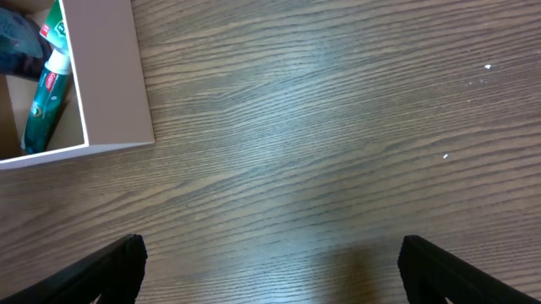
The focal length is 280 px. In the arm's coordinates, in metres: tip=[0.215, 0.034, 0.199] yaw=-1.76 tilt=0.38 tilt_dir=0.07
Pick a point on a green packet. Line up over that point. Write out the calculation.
Green packet: pixel (53, 29)
Spot straight below the gripper: (288, 171)
Gap right in the picture ≈ -0.254 m
Gap up in the picture ≈ 0.154 m
Picture right, in the arm's axes = (cos(yaw), sin(yaw)) = (cos(-1.76), sin(-1.76)) = (-0.188, -0.982)
Picture up, in the arm's axes = (-sin(yaw), cos(yaw)) = (0.982, -0.188)
Move = gap right * picture right + gap up * picture up = -0.254 * (-0.188, -0.982) + 0.154 * (0.982, -0.188) = (0.199, 0.220) m
Target = tip + move = (0.215, 0.034) + (0.199, 0.220) = (0.414, 0.254) m
Distance to move = sqrt(0.199^2 + 0.220^2) = 0.297 m
Lined up before moving (within 0.02 m)? 0.297 >= 0.02, so no
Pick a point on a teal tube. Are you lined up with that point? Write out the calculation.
Teal tube: pixel (47, 98)
Spot straight below the gripper: (288, 171)
Gap right in the picture ≈ -0.269 m
Gap up in the picture ≈ 0.080 m
Picture right, in the arm's axes = (cos(yaw), sin(yaw)) = (cos(-1.76), sin(-1.76)) = (-0.188, -0.982)
Picture up, in the arm's axes = (-sin(yaw), cos(yaw)) = (0.982, -0.188)
Move = gap right * picture right + gap up * picture up = -0.269 * (-0.188, -0.982) + 0.080 * (0.982, -0.188) = (0.129, 0.249) m
Target = tip + move = (0.215, 0.034) + (0.129, 0.249) = (0.344, 0.283) m
Distance to move = sqrt(0.129^2 + 0.249^2) = 0.280 m
Lined up (within 0.02 m)? 0.280 >= 0.02, so no
